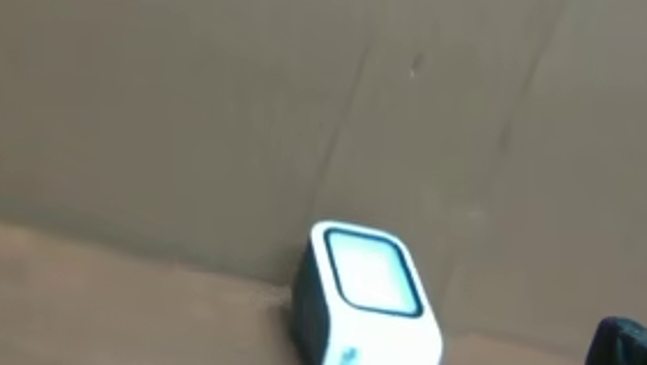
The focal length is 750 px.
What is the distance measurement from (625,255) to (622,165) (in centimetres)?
9.1

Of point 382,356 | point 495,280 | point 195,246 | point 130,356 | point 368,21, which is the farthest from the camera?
point 495,280

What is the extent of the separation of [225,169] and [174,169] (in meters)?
0.045

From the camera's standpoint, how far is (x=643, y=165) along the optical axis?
0.733 meters

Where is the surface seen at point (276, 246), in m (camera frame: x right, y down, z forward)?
(-0.046, 0.058, 0.709)

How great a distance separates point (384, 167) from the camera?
69.5 centimetres

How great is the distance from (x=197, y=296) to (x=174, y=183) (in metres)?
0.102

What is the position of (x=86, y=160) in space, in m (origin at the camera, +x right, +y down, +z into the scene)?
(-0.211, -0.018, 0.649)

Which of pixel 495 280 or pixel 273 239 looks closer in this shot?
pixel 273 239

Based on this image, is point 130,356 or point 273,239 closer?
point 130,356

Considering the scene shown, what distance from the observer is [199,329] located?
60.1cm

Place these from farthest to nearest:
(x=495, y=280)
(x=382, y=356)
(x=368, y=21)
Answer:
(x=495, y=280) → (x=368, y=21) → (x=382, y=356)

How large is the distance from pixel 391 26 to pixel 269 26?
0.338 ft

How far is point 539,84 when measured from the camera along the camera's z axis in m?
0.686

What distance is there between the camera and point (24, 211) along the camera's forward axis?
0.658 m

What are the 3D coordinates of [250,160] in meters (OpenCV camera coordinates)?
(-0.066, -0.020, 0.673)

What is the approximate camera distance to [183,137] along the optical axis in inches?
25.77

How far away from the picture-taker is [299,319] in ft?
2.092

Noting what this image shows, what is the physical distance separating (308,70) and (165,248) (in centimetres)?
21.1

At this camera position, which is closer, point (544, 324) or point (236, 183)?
point (236, 183)

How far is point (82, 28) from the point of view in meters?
0.603

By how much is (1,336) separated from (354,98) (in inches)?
13.67

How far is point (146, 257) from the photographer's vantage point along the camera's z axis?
0.669m
